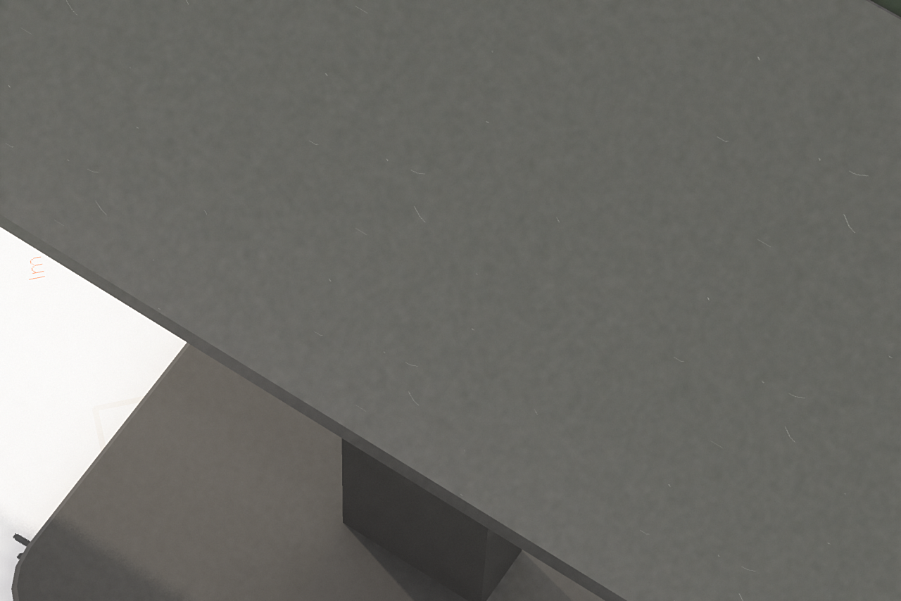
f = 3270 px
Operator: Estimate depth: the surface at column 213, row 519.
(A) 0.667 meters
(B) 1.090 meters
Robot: (B) 1.090 meters
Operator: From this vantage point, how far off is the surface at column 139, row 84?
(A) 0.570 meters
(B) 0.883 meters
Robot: (B) 0.883 meters
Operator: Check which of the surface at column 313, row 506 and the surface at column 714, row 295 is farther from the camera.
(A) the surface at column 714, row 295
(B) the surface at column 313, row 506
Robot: (B) the surface at column 313, row 506
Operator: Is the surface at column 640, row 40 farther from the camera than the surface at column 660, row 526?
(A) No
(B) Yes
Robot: (A) No
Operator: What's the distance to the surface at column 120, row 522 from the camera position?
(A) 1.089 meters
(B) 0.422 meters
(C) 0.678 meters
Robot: (A) 1.089 meters
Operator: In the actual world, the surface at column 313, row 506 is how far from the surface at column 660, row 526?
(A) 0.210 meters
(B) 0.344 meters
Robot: (A) 0.210 meters
